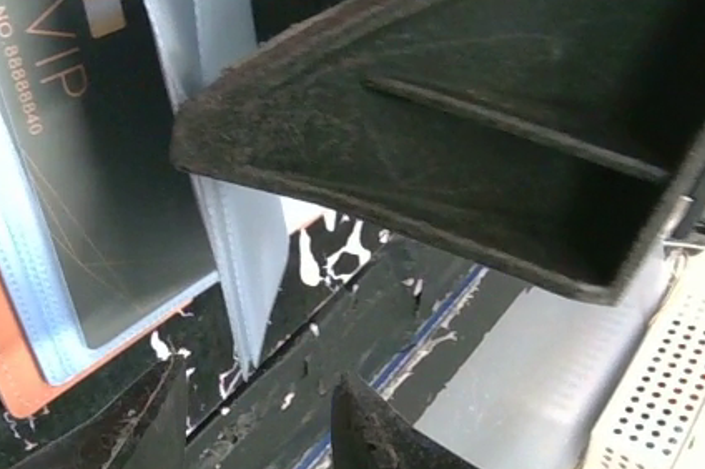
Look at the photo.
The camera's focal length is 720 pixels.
What side-to-side motion aligns the claw with the black card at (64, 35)? Answer in centimetres.
left by 3.7
How far must the jaws travel forward to reach the level of the black card? Answer in centimetres. Leave out the unit.
4.6
